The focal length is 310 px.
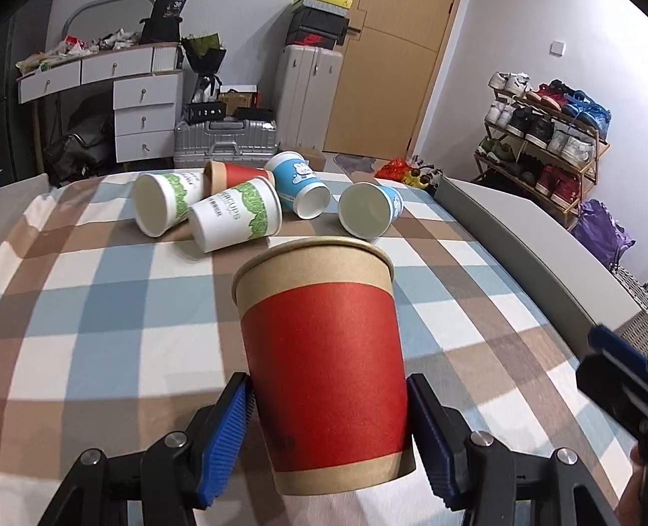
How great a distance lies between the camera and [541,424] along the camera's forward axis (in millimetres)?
204

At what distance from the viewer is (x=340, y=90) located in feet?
6.18

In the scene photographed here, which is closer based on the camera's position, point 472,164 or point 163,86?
point 163,86

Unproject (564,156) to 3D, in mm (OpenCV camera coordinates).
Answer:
(1012, -500, 965)

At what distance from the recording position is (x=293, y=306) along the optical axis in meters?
0.10

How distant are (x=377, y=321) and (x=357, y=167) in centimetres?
204.1

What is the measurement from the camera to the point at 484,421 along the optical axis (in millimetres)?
201

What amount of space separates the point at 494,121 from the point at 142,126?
1.76 meters

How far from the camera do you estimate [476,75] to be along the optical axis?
5.550ft

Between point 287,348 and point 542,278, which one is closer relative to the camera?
point 287,348

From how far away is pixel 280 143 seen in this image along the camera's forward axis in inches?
60.92

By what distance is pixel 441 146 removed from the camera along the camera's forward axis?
2.12 metres

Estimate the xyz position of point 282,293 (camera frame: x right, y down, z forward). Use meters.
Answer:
(-0.013, 0.010, 0.100)

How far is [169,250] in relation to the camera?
0.970 feet

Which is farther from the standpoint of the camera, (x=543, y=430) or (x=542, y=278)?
(x=542, y=278)

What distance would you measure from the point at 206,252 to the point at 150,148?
56.20 inches

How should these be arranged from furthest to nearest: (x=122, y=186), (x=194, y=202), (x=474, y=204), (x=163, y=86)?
(x=163, y=86), (x=474, y=204), (x=122, y=186), (x=194, y=202)

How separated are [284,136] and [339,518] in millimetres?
1637

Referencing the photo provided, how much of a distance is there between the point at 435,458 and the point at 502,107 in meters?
1.70

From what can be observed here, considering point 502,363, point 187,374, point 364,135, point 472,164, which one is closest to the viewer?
point 187,374

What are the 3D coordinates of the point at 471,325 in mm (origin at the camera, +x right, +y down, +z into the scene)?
(157, 63, 296)

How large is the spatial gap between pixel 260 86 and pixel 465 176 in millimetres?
1486

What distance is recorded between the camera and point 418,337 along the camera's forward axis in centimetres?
26.6
